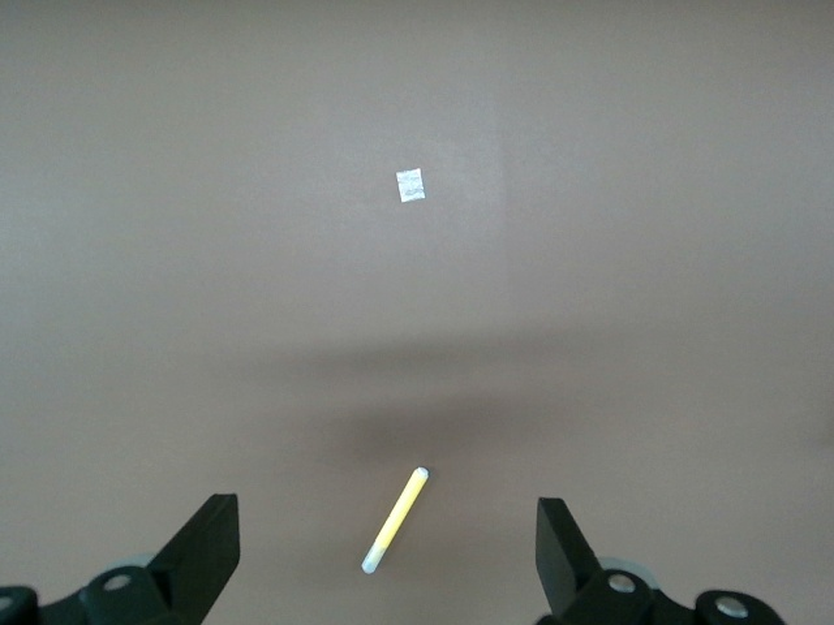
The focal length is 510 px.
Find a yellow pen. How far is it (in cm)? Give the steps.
Pixel: (394, 520)
Opposite edges: (366, 571), (424, 468)
Size in the image = √((424 − 366)² + (571 − 468)²) = 118 px
Physical size ≈ 13.1 cm
Distance = focal length × physical size ÷ size in the image = 510 × 13.1 ÷ 118 = 56.6 cm
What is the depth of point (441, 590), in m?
0.559
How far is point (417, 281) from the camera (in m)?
0.513
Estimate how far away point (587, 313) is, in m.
0.514
